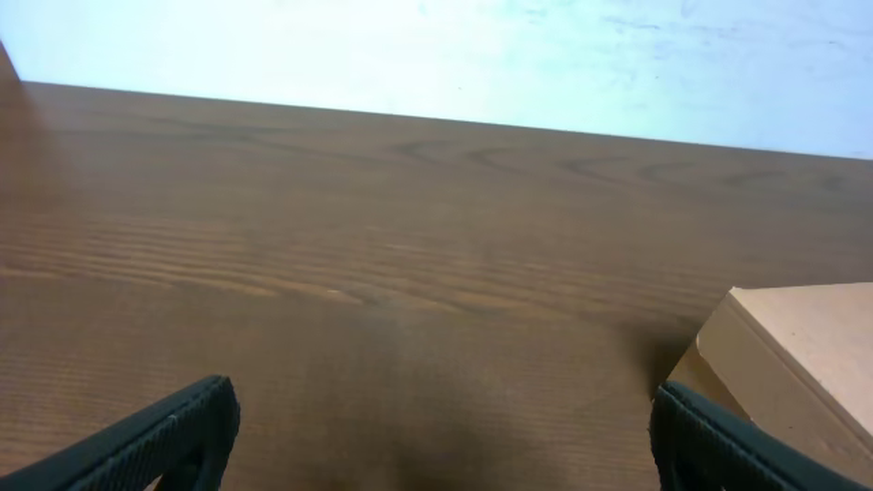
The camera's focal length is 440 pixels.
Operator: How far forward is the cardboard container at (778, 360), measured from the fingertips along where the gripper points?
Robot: 7.6 centimetres
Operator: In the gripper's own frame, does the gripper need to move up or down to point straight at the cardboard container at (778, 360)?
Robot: down
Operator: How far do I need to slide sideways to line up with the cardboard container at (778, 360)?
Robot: right 14.5 centimetres
